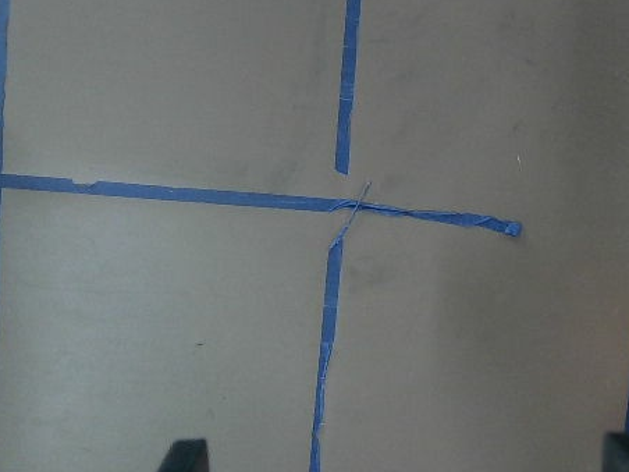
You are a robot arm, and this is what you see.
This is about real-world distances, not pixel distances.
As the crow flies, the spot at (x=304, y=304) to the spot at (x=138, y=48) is 214 mm.
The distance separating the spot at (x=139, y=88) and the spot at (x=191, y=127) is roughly 44 mm.
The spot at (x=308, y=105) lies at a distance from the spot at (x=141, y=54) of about 120 mm.
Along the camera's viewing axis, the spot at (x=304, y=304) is 469 mm out.
